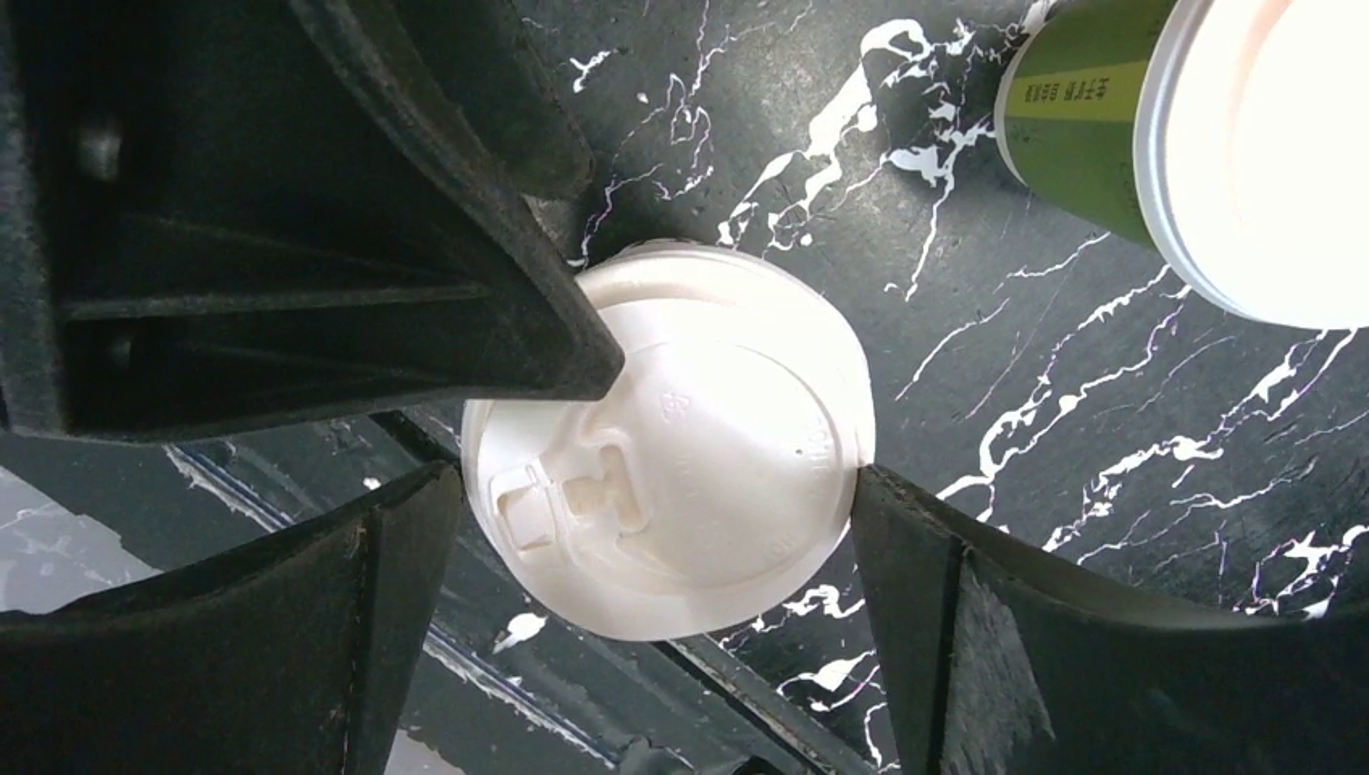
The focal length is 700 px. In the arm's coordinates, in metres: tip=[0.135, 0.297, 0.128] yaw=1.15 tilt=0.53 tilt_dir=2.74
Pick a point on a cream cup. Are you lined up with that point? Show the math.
Cream cup: pixel (669, 436)
Where the gripper would land: (648, 477)
Gap right in the picture ≈ 0.005 m
Gap up in the picture ≈ 0.014 m
Picture right, in the arm's axes = (cos(yaw), sin(yaw)) = (cos(1.15), sin(1.15)) = (0.408, 0.913)
Picture up, in the arm's axes = (-sin(yaw), cos(yaw)) = (-0.913, 0.408)
Move = gap right × picture right + gap up × picture up = 0.005 × (0.408, 0.913) + 0.014 × (-0.913, 0.408) = (-0.011, 0.010) m
Goal = tip + move = (0.135, 0.297) + (-0.011, 0.010) = (0.124, 0.307) m
Length of the move = √((-0.011)² + 0.010²) = 0.015 m
Lined up (within 0.02 m)? 0.015 < 0.02, so yes
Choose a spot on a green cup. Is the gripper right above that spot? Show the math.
Green cup: pixel (1098, 112)
Where the gripper would land: (648, 477)
Gap right in the picture ≈ 0.103 m
Gap up in the picture ≈ 0.074 m
Picture right, in the arm's axes = (cos(yaw), sin(yaw)) = (cos(1.15), sin(1.15)) = (0.408, 0.913)
Picture up, in the arm's axes = (-sin(yaw), cos(yaw)) = (-0.913, 0.408)
Move = gap right × picture right + gap up × picture up = 0.103 × (0.408, 0.913) + 0.074 × (-0.913, 0.408) = (-0.026, 0.124) m
Goal = tip + move = (0.135, 0.297) + (-0.026, 0.124) = (0.109, 0.421) m
Length of the move = √((-0.026)² + 0.124²) = 0.127 m
Lined up (within 0.02 m)? 0.127 ≥ 0.02, so no
